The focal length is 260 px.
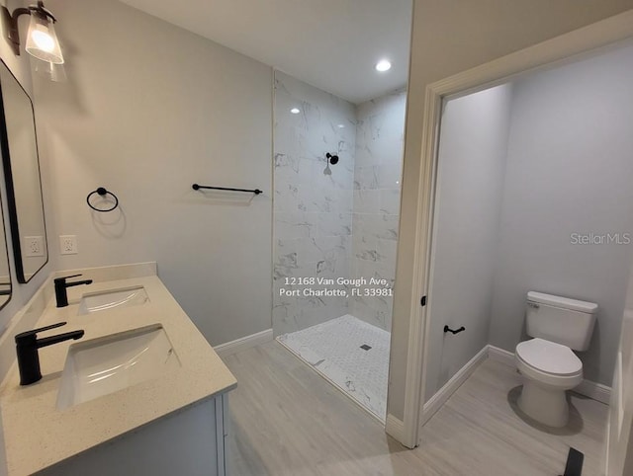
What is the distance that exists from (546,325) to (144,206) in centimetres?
316

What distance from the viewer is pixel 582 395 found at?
6.64 ft

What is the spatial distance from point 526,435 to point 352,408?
1.08 metres

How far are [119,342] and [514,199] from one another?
2.90 metres

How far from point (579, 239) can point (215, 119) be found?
2964 millimetres

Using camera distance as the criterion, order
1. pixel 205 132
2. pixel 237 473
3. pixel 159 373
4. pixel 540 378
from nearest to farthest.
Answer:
pixel 159 373, pixel 237 473, pixel 540 378, pixel 205 132

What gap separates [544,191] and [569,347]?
47.3 inches

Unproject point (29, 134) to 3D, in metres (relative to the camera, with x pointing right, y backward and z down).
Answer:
(-1.42, -1.31, -0.51)

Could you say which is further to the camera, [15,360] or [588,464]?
[588,464]

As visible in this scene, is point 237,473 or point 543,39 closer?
point 543,39

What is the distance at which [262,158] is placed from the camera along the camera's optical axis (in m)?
2.43

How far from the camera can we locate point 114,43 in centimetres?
168

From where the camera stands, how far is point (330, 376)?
7.21 feet

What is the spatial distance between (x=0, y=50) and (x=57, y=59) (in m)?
0.32

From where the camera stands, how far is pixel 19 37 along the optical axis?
1.27 meters

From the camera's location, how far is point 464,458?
1499 mm

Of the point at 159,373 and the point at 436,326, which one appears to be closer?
the point at 159,373

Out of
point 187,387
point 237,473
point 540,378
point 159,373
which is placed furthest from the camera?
point 540,378

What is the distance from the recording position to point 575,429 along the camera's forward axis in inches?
67.1

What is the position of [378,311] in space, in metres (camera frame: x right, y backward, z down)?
(0.73, -3.12, 0.87)

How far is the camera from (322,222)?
9.95 ft

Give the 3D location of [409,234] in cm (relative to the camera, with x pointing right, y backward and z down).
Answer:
(52, -146, -2)

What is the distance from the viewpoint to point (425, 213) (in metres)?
1.37
